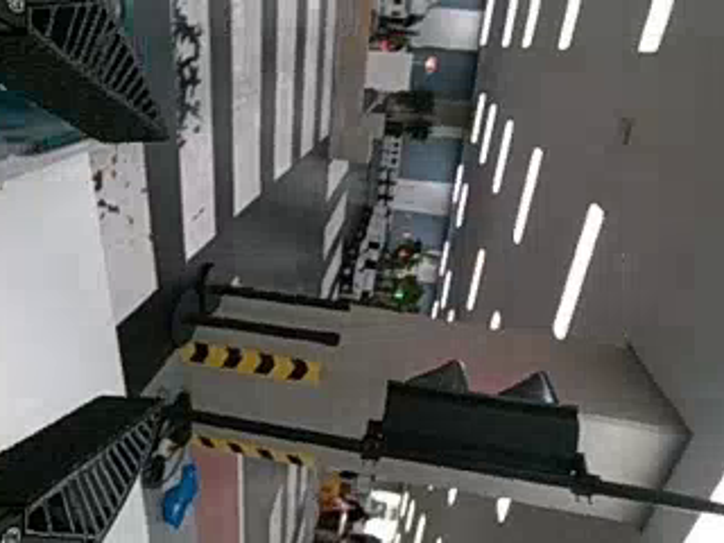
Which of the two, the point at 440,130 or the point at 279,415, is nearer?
the point at 279,415

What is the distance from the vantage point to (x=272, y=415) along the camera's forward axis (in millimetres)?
2790

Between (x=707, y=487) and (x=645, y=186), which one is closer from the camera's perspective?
(x=707, y=487)

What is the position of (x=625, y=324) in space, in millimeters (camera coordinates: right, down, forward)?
(1745, 353, 3318)

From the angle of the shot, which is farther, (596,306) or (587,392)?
(596,306)

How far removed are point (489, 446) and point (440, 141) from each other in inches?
519.26

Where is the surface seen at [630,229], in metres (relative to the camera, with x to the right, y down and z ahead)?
(1.847, -0.291, 3.449)

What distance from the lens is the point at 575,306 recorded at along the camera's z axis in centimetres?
420.8

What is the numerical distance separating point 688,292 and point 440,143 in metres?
12.119

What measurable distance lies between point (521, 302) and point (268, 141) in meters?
3.617

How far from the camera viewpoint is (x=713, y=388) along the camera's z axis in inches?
93.69

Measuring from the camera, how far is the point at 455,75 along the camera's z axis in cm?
1347.6

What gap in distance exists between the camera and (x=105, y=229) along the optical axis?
6.140 feet

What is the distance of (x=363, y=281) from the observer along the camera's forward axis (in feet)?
32.395

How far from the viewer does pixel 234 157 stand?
312.0 centimetres

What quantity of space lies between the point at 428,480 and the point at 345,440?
4.038ft

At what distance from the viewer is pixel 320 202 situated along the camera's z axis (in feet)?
21.034

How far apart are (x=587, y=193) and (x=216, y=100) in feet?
10.709

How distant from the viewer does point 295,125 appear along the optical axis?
451.7cm

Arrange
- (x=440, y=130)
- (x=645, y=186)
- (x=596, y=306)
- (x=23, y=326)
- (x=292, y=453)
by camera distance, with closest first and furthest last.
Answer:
(x=23, y=326) < (x=292, y=453) < (x=645, y=186) < (x=596, y=306) < (x=440, y=130)

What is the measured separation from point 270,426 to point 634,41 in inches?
154.89

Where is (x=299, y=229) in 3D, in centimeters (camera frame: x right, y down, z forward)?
(-69.3, -46.4, 540.0)

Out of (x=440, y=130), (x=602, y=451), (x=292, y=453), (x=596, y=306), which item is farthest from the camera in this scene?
(x=440, y=130)
